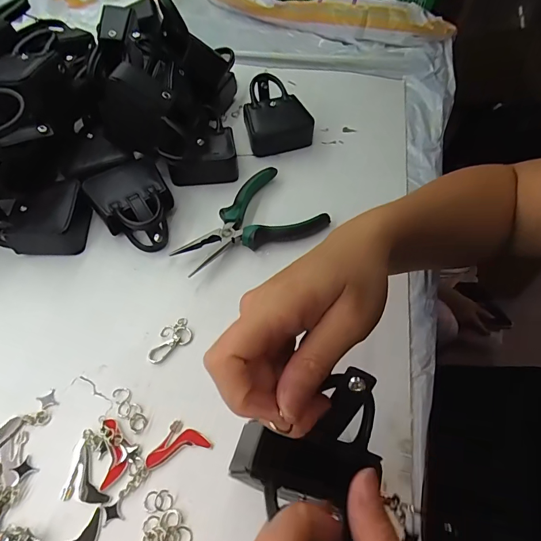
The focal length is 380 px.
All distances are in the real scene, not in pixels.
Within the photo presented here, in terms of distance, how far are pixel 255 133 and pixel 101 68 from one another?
0.184m

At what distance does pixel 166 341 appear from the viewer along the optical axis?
0.326 meters

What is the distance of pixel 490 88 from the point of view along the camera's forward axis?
104.3 cm

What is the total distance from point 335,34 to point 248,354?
2.036 ft

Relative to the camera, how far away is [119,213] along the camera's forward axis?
364mm

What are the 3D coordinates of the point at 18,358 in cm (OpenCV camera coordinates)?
(-21.4, 7.5, 32.3)

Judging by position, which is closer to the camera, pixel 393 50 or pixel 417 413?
pixel 417 413

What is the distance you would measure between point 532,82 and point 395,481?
4.164 ft

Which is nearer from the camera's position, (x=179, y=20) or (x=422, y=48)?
(x=179, y=20)

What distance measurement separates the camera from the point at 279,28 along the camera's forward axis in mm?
639

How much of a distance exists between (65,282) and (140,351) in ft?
0.373

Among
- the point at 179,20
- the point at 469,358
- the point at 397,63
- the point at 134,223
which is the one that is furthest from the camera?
the point at 469,358

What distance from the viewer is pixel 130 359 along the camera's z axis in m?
0.319

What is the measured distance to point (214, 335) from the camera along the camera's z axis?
33.1 centimetres

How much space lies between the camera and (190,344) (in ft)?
1.070

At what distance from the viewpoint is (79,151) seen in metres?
0.422

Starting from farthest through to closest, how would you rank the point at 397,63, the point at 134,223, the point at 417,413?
the point at 397,63, the point at 134,223, the point at 417,413

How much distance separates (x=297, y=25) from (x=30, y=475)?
2.235ft

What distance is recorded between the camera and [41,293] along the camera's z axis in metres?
0.360

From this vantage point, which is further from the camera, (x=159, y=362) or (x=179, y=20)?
(x=179, y=20)

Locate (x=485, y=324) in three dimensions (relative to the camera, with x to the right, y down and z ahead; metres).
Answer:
(0.511, 0.129, 0.905)

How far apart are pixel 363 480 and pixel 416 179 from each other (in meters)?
0.363

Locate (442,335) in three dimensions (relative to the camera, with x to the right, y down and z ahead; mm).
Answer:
(421, 159, 932)
